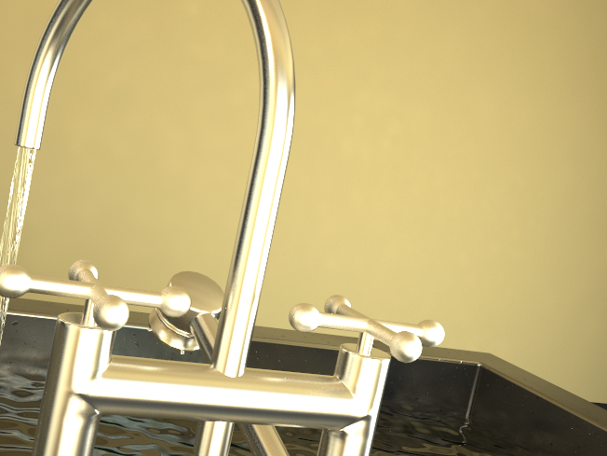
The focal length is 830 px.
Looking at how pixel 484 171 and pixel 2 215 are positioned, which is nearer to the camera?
pixel 2 215

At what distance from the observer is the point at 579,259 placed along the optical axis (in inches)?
192

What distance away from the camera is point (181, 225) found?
3.88 metres

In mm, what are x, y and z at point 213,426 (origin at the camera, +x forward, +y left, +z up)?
(446, 49, -107)

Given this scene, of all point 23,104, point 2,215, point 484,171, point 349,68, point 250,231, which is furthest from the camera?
point 484,171

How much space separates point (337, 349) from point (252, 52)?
2577 mm

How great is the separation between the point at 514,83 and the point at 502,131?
10.5 inches

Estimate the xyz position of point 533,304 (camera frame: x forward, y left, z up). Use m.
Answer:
(4.80, -1.32, -0.44)

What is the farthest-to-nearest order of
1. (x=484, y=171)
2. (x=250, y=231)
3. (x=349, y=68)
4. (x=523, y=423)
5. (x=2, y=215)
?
(x=484, y=171)
(x=349, y=68)
(x=2, y=215)
(x=523, y=423)
(x=250, y=231)

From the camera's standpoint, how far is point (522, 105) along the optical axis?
455cm

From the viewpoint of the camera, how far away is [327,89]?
4.07 meters

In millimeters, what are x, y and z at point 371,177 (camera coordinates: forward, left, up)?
(4248, -349, 258)

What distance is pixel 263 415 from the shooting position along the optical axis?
45 cm

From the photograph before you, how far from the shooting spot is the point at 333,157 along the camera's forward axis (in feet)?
13.6

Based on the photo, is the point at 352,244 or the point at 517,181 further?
the point at 517,181

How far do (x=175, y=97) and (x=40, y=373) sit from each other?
2.58 meters

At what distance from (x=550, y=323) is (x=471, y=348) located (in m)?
0.55

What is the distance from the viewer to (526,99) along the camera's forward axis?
455cm

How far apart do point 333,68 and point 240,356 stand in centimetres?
372

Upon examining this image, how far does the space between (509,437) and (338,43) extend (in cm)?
280

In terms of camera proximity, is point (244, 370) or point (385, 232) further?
point (385, 232)

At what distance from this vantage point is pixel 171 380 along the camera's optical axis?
43cm

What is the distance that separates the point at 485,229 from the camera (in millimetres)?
4581
